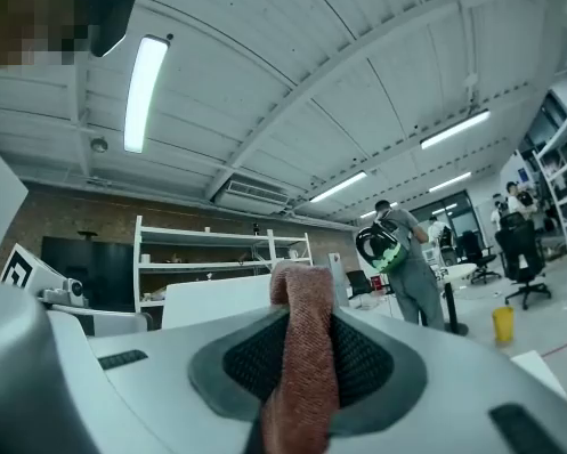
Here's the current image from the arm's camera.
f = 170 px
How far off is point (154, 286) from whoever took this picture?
2309 millimetres

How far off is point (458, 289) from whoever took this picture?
2340 millimetres

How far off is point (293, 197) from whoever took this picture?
4065 millimetres

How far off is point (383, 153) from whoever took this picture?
2606 millimetres

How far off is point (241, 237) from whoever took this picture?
2835 millimetres

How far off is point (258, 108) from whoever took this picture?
1781 millimetres

